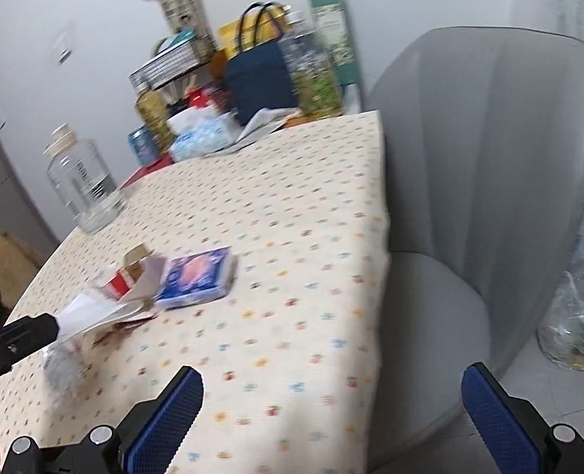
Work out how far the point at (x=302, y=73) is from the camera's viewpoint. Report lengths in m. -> 0.573 m.
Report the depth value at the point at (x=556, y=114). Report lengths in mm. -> The point at (x=556, y=114) sits about 268 mm away.
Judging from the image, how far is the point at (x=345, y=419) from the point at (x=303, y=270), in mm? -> Close to 132 mm.
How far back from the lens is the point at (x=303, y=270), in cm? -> The point at (x=303, y=270) sits about 27.4 cm away.
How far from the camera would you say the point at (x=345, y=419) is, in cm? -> The depth is 17.1 cm.
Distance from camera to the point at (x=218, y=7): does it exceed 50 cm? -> Yes
